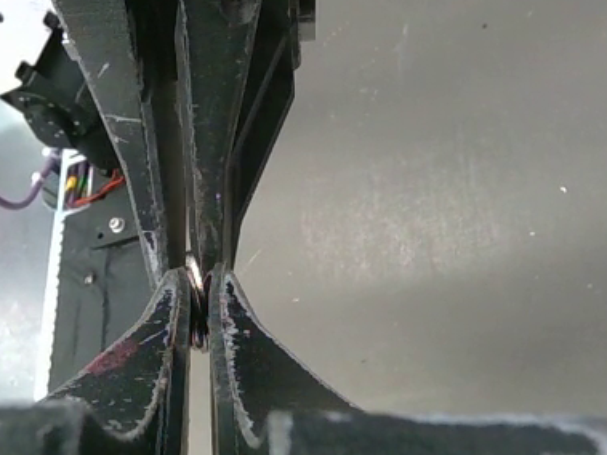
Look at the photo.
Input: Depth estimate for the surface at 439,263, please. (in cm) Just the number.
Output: 42.1
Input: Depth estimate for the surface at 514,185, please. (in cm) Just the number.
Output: 42.4
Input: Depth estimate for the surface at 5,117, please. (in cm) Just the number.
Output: 67.9
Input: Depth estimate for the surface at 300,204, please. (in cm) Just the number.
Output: 48.1
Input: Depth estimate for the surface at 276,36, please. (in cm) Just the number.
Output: 16.5
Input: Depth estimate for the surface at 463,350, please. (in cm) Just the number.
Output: 39.4
